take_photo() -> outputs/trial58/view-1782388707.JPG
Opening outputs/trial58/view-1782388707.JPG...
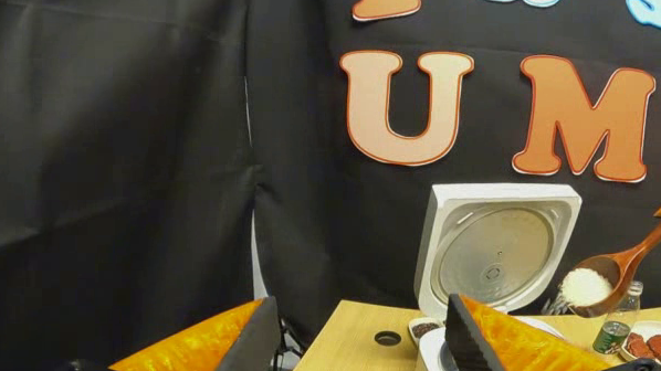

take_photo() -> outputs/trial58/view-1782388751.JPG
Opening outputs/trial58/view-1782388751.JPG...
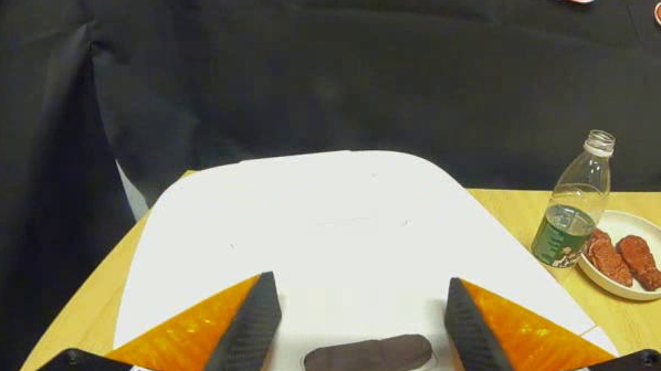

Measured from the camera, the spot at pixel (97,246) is 30 inches away.
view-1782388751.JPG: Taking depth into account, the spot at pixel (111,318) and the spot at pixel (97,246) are 21 inches apart.
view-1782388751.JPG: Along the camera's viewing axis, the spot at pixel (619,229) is 16 inches out.
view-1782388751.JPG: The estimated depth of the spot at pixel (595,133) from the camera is 10 inches.
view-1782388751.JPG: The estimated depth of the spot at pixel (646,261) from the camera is 13 inches.
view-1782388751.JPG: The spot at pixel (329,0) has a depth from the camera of 20 inches.
